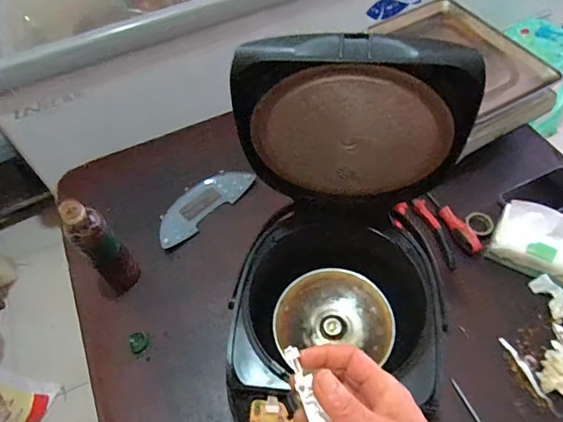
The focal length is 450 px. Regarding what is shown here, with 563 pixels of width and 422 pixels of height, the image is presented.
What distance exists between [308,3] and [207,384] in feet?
5.909

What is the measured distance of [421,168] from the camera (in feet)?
1.824

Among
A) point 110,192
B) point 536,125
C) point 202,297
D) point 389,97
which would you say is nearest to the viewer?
point 389,97

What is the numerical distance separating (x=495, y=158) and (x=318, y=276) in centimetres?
54.5

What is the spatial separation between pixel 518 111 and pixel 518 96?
32 mm

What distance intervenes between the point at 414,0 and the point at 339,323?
1.232 m

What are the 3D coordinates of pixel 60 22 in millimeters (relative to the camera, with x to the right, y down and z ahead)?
(-851, -723, 1718)

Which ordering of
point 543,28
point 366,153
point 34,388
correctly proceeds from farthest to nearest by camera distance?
point 543,28, point 34,388, point 366,153

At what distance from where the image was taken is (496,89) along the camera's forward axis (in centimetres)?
93.0

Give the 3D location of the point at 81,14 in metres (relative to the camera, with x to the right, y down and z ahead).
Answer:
(-0.784, -0.767, 1.748)

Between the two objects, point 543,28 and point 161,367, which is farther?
point 543,28

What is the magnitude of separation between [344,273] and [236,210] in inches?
10.54

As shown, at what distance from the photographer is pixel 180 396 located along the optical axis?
677 millimetres

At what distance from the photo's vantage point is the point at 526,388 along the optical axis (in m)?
0.651

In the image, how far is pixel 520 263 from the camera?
0.732 m

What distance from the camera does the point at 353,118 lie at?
1.686 feet

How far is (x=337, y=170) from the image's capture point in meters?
0.584

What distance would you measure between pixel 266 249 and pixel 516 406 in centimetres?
42.1

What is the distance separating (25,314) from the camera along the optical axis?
5.489 feet

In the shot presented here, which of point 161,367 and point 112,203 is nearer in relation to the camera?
point 161,367

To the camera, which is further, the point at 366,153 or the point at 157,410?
the point at 157,410

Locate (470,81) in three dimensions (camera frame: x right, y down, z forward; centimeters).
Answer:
(18.2, -12.4, 43.0)

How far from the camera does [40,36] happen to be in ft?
5.530
